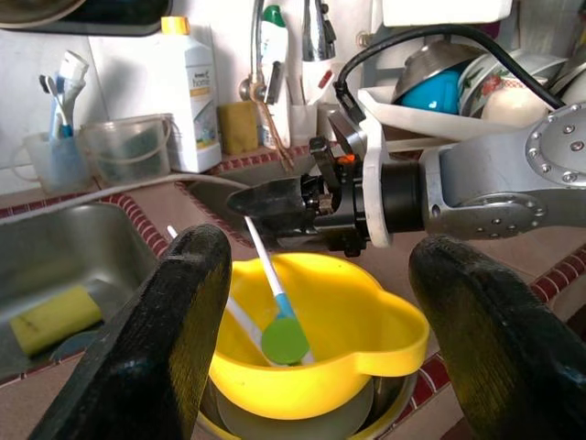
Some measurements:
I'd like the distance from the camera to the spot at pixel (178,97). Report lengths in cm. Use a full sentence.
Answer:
As far as I can tell, the spot at pixel (178,97) is 55.9cm from the camera.
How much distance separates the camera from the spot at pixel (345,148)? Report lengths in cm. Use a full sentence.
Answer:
The distance between the lens and the spot at pixel (345,148) is 28.5cm.
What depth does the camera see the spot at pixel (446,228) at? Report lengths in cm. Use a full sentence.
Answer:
From the viewpoint of this photo, the spot at pixel (446,228) is 23.0cm away.
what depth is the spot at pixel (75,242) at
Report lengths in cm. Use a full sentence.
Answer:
The camera sees the spot at pixel (75,242) at a depth of 53.5cm.
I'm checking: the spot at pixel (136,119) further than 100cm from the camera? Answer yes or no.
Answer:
No.
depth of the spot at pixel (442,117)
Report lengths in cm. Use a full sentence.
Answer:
The spot at pixel (442,117) lies at roughly 69.5cm from the camera.
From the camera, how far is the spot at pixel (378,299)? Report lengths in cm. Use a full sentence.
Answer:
Relative to the camera, the spot at pixel (378,299) sits at a depth of 22.2cm.
